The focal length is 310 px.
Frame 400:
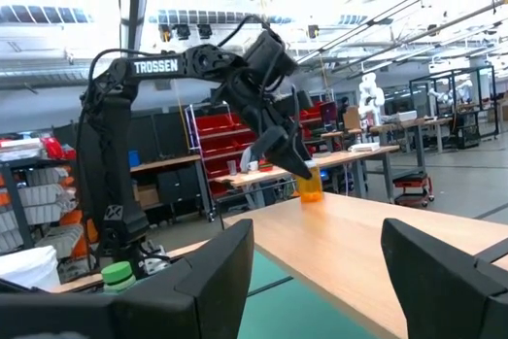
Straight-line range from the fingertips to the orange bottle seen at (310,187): 0.425 m.
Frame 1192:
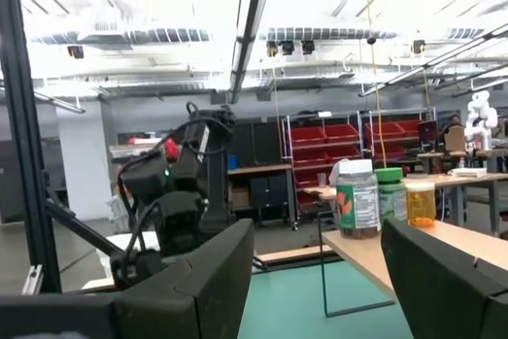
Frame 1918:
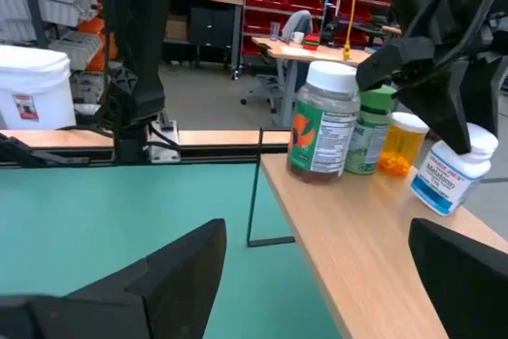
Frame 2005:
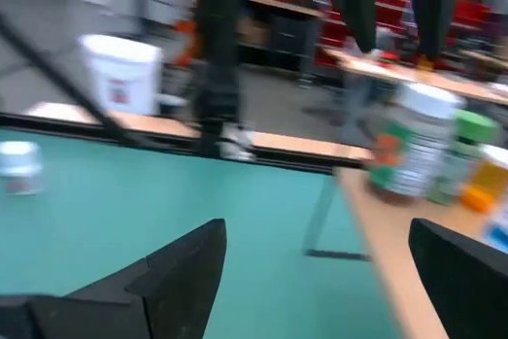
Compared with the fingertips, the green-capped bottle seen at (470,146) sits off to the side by 0.171 m to the right.
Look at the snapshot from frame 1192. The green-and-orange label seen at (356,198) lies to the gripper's right.
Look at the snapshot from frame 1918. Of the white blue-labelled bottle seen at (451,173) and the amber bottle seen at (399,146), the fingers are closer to the white blue-labelled bottle.
